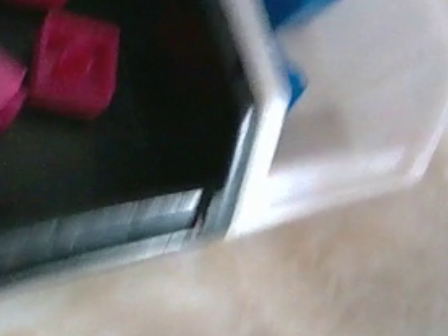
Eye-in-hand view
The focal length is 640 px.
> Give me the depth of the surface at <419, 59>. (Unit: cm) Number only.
30.8
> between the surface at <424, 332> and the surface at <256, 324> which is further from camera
surface at <424, 332>
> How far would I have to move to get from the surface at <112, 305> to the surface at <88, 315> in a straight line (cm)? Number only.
1.1
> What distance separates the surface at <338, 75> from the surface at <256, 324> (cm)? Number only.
14.5
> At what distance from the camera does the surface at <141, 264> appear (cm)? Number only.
27.8
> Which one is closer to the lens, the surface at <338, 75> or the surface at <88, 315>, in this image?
surface at <88, 315>
